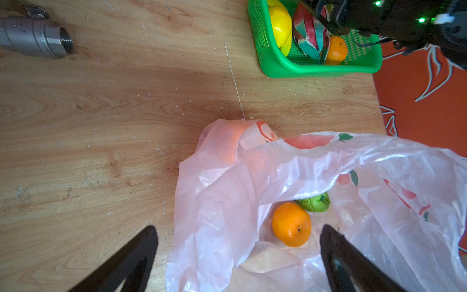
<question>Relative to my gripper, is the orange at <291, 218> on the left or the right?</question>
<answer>Right</answer>
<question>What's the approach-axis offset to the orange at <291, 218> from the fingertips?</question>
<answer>12.6 cm</answer>
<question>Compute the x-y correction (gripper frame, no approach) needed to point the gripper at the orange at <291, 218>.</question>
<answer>9.2 cm to the right, then 14.0 cm down</answer>
